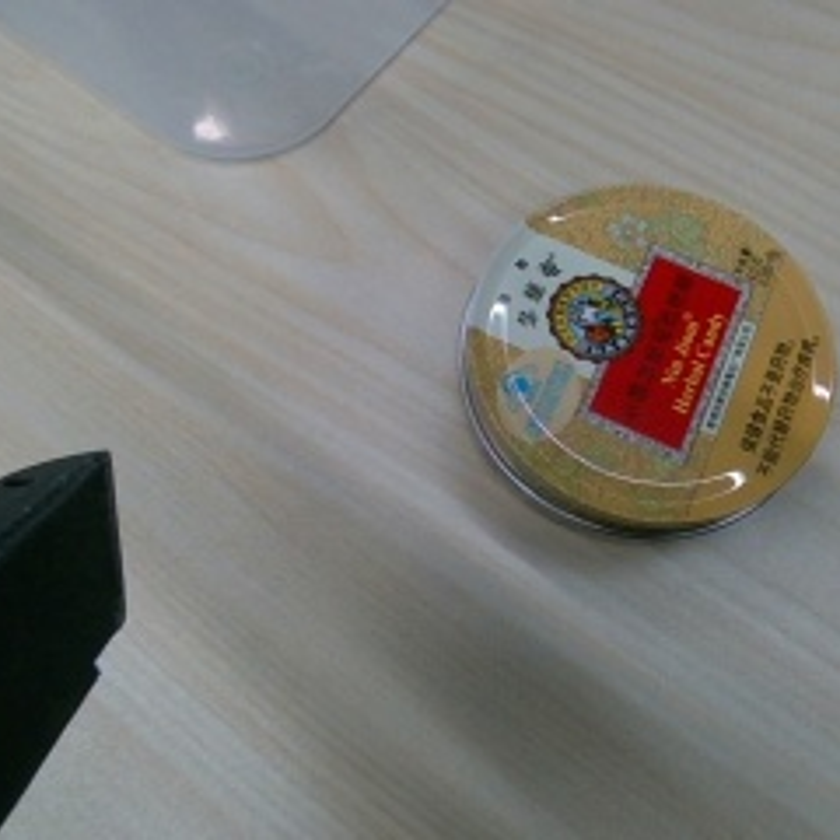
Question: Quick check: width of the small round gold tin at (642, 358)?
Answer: 7.0 centimetres

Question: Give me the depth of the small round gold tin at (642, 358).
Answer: 14.2 centimetres

